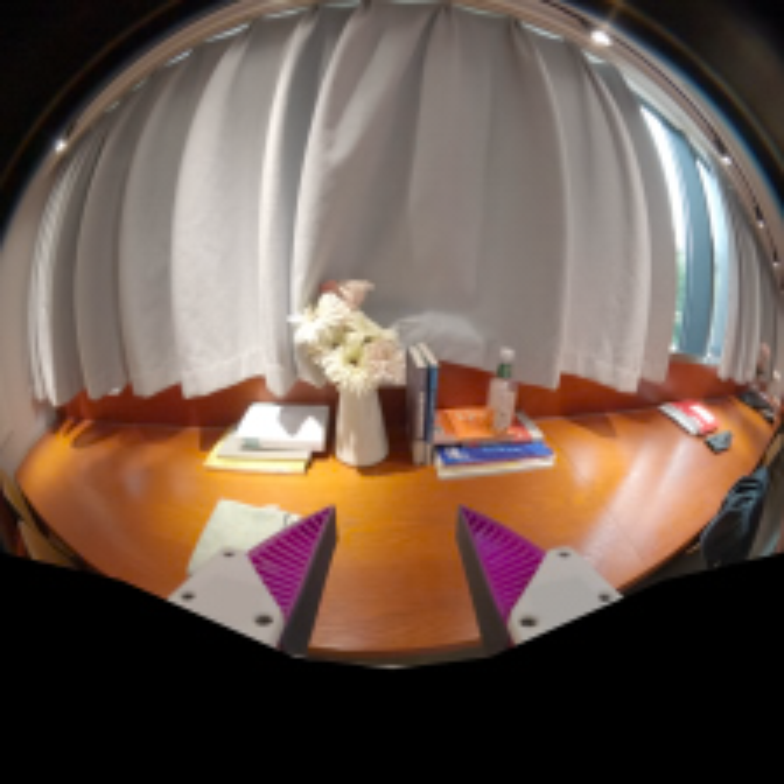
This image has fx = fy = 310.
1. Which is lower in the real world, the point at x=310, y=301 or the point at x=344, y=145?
the point at x=310, y=301
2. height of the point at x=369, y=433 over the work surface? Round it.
3 in
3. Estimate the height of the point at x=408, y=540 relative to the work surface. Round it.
0 in
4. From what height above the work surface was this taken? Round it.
17 in
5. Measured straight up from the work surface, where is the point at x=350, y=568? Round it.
0 in
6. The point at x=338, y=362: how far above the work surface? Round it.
10 in
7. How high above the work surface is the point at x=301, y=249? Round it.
19 in
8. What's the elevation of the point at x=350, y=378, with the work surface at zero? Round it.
9 in
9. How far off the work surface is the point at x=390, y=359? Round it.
10 in
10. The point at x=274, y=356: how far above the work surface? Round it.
10 in
